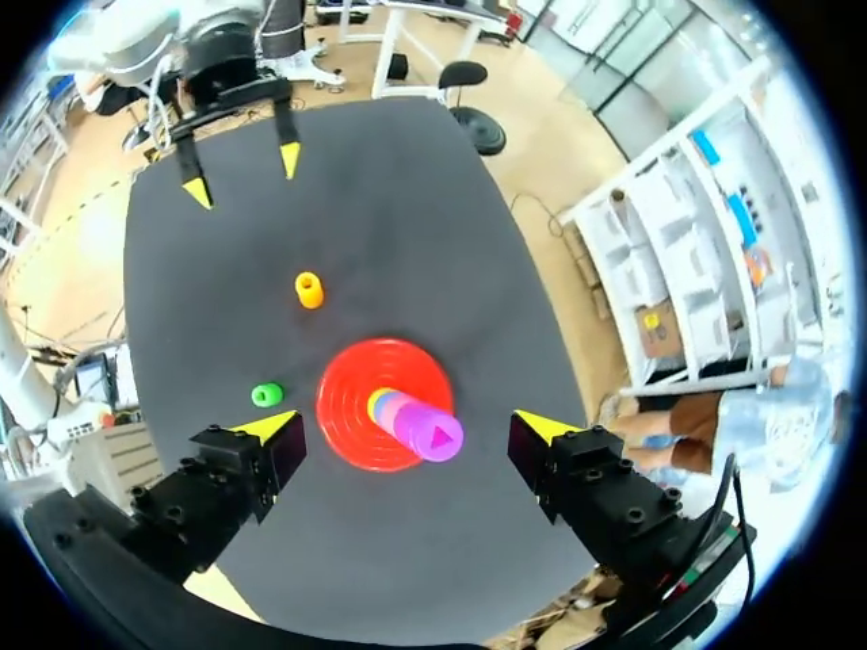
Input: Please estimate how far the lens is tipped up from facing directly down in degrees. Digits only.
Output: 20
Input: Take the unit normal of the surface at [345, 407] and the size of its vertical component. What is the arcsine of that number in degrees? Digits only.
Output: 88
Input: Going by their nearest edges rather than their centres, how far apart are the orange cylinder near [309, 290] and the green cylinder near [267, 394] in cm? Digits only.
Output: 10.1
